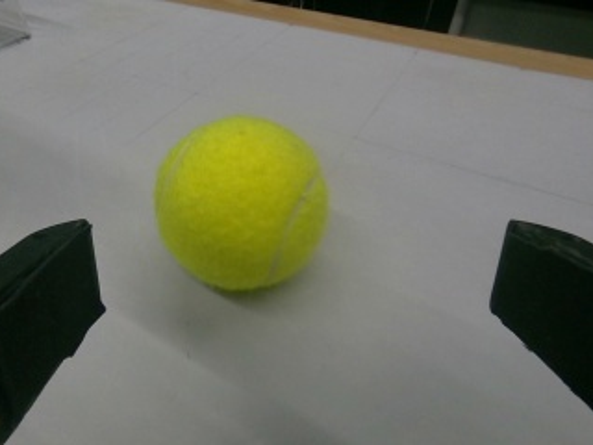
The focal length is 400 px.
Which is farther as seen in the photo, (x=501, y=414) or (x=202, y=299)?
(x=202, y=299)

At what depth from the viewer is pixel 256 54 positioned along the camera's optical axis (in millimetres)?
329

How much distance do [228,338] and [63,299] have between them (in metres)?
0.091

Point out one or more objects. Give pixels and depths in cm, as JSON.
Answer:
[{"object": "tennis ball", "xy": [239, 203], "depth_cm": 12.8}]

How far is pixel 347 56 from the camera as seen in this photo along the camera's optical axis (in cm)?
33.1

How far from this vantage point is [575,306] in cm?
7.7

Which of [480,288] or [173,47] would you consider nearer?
[480,288]

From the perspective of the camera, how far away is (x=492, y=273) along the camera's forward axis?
18.4 centimetres

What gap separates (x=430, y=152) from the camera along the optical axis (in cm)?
24.4

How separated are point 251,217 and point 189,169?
0.026m

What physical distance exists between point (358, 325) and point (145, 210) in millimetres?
118

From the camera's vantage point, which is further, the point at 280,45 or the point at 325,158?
the point at 280,45

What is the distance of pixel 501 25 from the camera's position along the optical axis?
4.237 feet

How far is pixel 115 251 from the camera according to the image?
18.1cm

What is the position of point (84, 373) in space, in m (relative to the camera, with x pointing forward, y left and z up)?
(0.140, 0.078, -0.055)

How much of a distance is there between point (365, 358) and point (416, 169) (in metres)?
0.121

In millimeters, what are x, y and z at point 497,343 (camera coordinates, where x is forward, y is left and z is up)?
(160, -76, -46)

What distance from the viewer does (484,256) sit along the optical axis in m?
0.191
